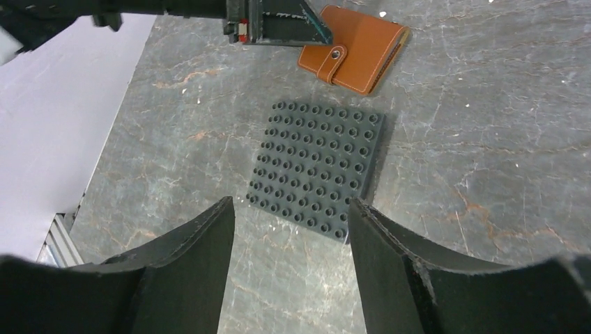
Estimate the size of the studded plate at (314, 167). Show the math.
Actual size ≈ 12.3 cm
Edges: (296, 223), (332, 108)
Size in the image = √((332 - 296)² + (223 - 108)²) = 121 px
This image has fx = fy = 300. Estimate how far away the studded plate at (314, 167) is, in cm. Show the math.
Distance = focal length × actual size / size in the image = 300 × 12.3 / 121 = 30.5 cm
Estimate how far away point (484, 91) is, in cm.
25.4
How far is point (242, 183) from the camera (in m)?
0.385
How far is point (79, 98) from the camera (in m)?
0.610
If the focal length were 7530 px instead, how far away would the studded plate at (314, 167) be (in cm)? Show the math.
Distance = focal length × actual size / size in the image = 7530 × 12.3 / 121 = 765.4 cm
